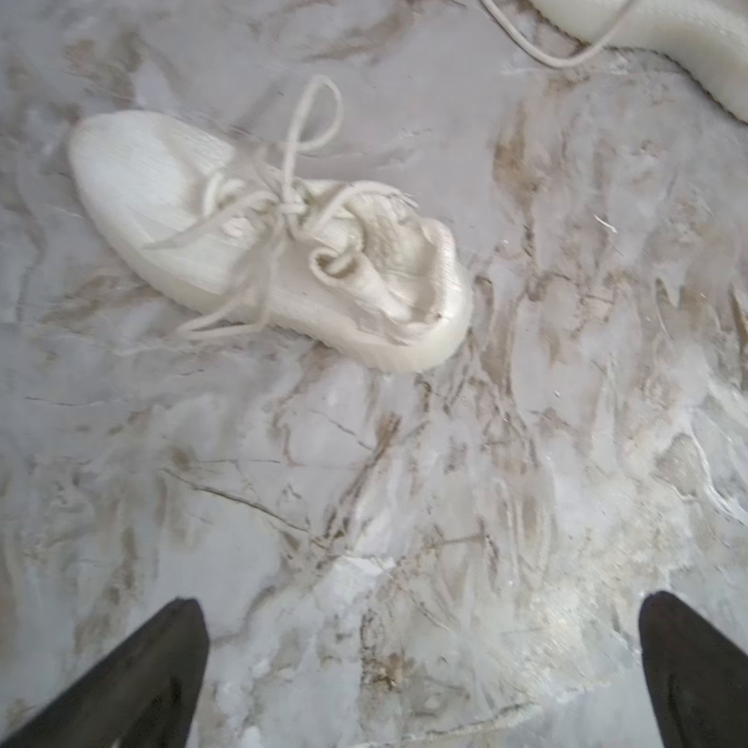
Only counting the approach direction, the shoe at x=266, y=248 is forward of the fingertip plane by 0.165 m.
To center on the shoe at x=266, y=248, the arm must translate left.
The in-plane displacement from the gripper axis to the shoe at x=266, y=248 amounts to 0.078 m to the left and 0.034 m up.
